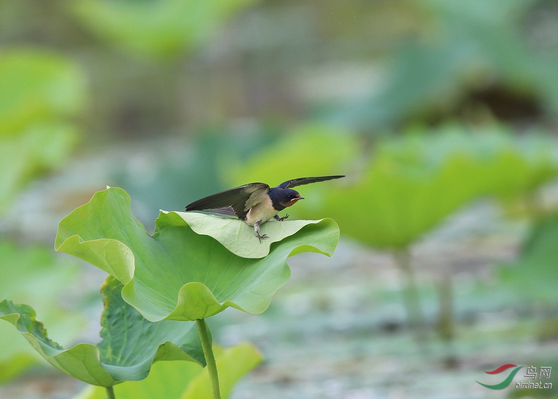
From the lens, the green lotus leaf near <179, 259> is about 99.3 centimeters away.
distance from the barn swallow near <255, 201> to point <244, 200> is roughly 1.1 centimeters
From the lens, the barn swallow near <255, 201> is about 97.6 centimeters away.
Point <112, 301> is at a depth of 106.6 centimeters.
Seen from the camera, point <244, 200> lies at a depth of 97.3 centimeters.
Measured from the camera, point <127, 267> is 90.7 centimeters away.
